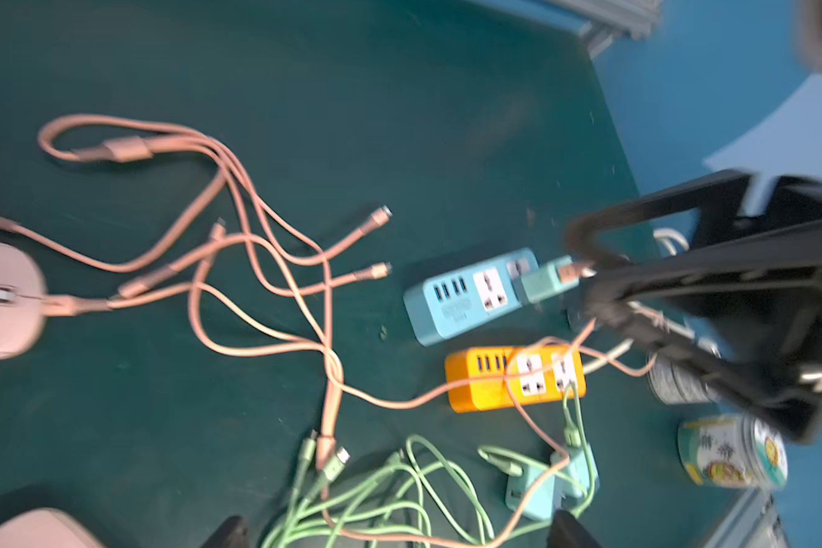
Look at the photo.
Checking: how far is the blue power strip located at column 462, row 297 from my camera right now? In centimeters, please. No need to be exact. 36
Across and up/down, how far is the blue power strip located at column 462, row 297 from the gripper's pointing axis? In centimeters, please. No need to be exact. 6 right / 9 down
